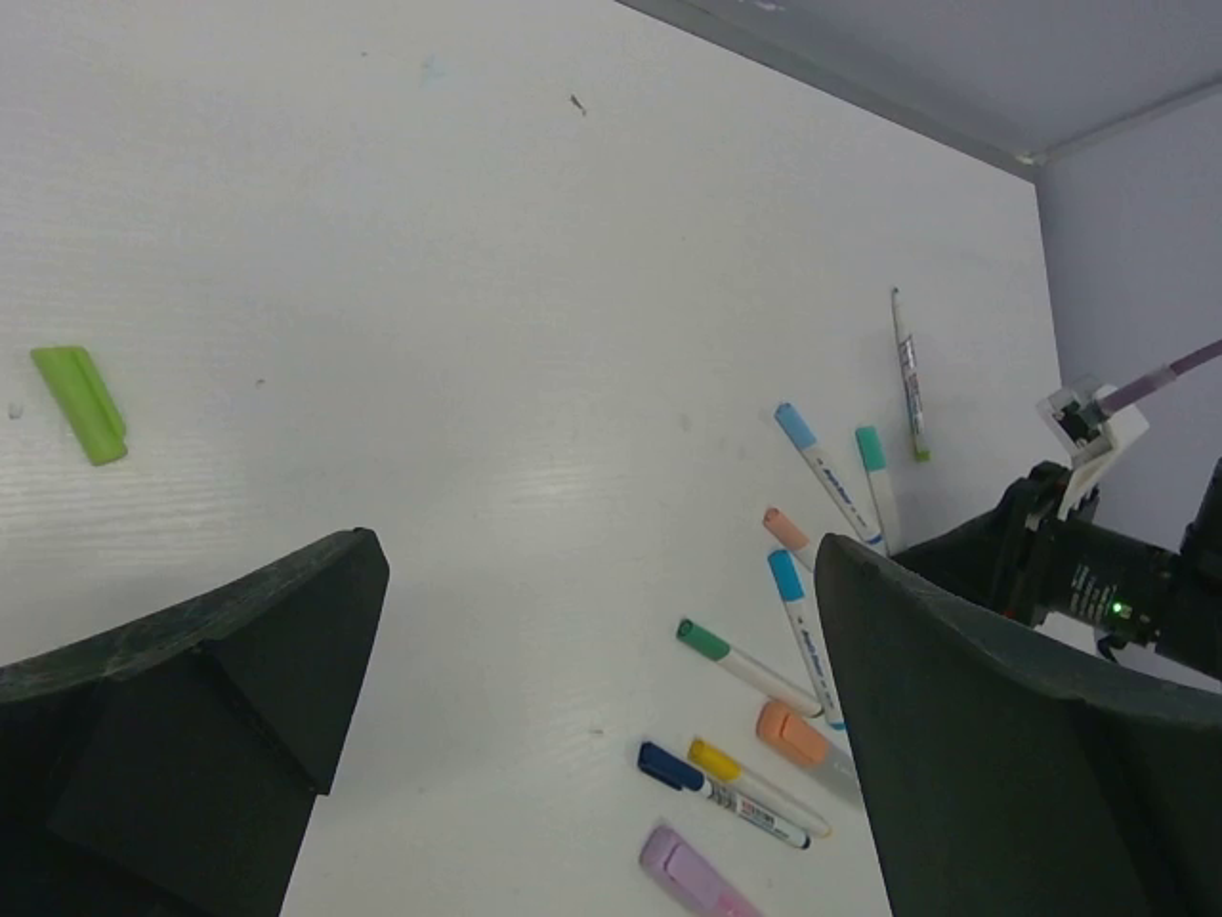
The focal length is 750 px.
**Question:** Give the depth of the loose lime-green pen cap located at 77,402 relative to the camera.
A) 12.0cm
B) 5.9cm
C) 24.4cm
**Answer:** C

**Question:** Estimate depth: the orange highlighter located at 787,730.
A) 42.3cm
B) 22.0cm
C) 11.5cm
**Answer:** A

